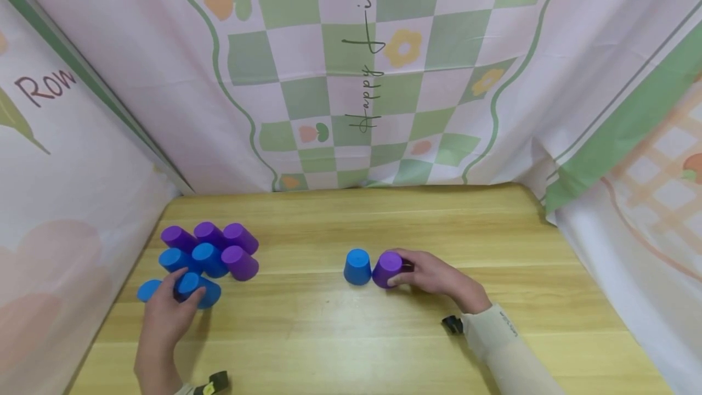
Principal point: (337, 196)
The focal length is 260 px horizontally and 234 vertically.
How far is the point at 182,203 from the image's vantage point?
0.740m

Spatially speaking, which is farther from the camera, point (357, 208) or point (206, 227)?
point (357, 208)

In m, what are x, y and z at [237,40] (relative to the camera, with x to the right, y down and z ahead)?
(-0.156, -0.271, 0.409)

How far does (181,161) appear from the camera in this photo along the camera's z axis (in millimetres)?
641

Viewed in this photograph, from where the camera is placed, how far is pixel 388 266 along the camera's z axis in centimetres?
49.6

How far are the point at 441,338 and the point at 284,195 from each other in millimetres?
526

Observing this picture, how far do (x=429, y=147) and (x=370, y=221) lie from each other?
0.244m

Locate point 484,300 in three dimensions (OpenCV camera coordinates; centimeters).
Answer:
(23.8, 18.5, 42.5)

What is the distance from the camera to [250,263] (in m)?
0.547

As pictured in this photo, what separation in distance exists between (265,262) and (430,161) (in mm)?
479

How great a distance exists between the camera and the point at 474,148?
584 millimetres

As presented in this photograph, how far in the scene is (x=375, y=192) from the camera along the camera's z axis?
742 mm

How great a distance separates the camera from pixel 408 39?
40.2cm

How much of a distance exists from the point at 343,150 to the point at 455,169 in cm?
27.4

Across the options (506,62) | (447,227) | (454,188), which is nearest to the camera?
(506,62)

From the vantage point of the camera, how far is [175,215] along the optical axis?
2.322ft

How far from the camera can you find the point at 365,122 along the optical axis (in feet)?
1.772

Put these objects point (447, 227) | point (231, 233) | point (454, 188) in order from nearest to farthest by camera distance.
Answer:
point (231, 233) < point (447, 227) < point (454, 188)

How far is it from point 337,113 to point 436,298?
460mm

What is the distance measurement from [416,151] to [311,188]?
1.007ft

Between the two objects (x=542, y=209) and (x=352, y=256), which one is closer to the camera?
(x=352, y=256)

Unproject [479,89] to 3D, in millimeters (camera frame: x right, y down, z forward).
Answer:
(266, -225, 493)

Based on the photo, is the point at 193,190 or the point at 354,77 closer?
the point at 354,77
